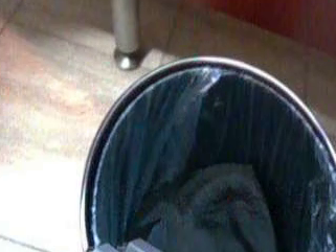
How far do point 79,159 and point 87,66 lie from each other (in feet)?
0.50

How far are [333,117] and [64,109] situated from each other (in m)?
0.52

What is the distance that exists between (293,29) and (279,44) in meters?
0.28

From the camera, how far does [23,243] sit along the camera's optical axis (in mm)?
549

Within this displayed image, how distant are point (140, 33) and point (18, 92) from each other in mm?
240

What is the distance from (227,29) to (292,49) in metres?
0.15

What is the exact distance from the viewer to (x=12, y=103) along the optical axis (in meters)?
0.65

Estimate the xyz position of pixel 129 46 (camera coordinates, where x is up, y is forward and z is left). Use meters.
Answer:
(0.114, 0.674, 0.070)

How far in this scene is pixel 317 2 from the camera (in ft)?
1.44

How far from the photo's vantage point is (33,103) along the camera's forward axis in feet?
2.14

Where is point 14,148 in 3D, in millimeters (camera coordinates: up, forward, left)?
(-28, 614, 246)

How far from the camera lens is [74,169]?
602 mm

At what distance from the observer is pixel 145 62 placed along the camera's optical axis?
71.0cm

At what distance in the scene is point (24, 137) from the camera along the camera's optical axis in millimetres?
624

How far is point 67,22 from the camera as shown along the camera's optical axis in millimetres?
739

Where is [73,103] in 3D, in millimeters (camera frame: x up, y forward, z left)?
(30, 657, 165)

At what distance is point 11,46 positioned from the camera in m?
0.71
